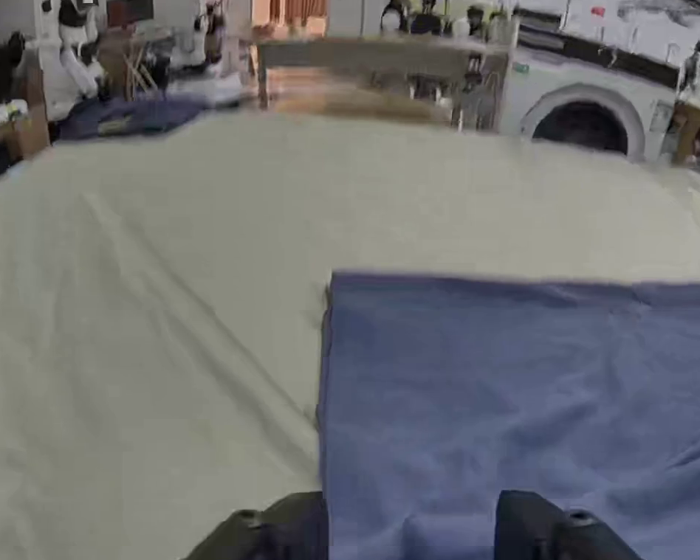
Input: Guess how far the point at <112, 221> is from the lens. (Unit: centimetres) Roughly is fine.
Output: Maybe 45 centimetres.
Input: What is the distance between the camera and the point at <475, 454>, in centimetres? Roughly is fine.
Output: Around 22 centimetres.
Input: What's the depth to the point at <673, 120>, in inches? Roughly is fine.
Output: Its depth is about 43 inches.
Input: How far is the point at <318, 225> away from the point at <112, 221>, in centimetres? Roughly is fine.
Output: They're about 25 centimetres apart.
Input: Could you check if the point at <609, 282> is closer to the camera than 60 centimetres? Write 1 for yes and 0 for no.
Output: 1
